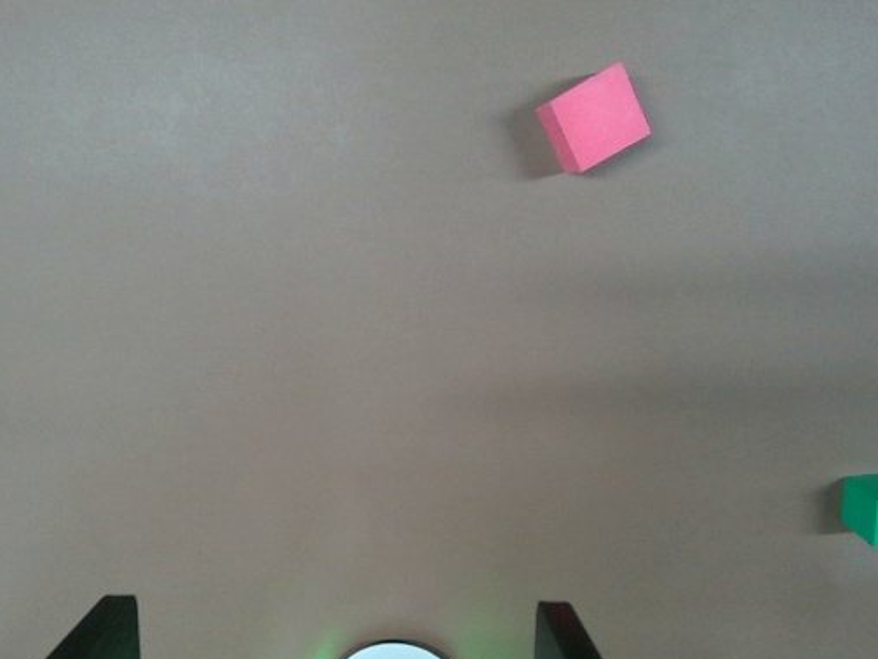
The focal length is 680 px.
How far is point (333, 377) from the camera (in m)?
0.65
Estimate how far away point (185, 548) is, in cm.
71.6
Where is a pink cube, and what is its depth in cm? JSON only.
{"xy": [596, 119], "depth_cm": 51.7}
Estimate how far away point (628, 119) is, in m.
0.52
